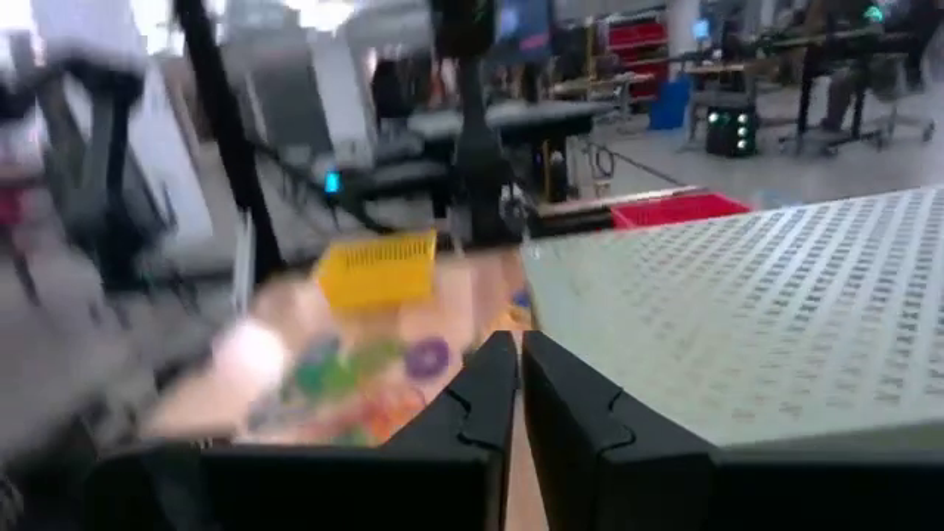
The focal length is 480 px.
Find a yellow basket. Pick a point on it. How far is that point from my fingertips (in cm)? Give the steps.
Where the fingertips would meet: pixel (518, 350), depth ≈ 10.9 cm
Yellow basket: pixel (375, 272), depth ≈ 58.8 cm
Forward = object depth − fingertip depth = 58.8 − 10.9 = 47.9 cm
Right of the fingertips ≈ -12.9 cm
Down from the fingertips ≈ -1.5 cm
Total distance = √(forward² + right² + down²) = √(47.9² + (-12.9)² + (-1.5)²) = 49.6 cm
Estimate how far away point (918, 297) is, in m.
0.216
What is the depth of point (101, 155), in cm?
74.2
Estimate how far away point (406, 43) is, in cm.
463.4
